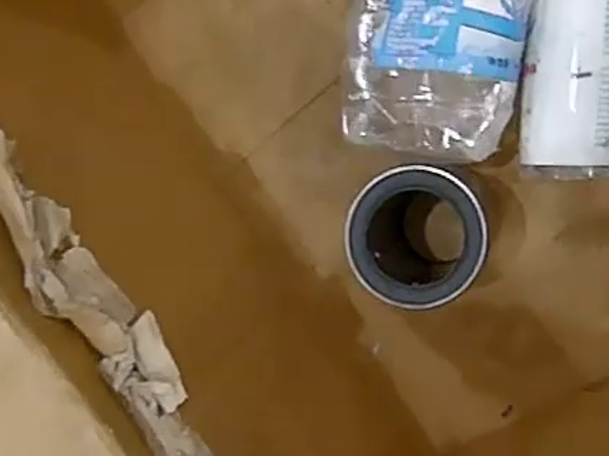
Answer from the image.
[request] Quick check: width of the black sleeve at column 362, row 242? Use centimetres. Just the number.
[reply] 5.1
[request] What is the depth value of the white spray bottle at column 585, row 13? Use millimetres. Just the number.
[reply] 233
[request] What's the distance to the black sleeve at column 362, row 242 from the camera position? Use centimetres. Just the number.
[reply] 24.8
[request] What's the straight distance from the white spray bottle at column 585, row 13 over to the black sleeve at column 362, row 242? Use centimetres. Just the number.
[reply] 11.2
